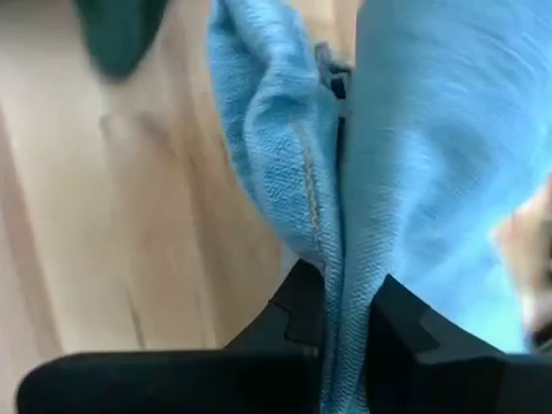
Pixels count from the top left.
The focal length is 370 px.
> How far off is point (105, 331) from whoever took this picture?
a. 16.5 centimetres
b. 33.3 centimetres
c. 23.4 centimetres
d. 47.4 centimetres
c
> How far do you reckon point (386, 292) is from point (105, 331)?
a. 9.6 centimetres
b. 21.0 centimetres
b
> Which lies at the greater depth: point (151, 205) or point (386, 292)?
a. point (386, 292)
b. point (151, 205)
b
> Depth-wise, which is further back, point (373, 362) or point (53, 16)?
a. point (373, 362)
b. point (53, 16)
b
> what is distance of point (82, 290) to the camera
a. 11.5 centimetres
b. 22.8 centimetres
b
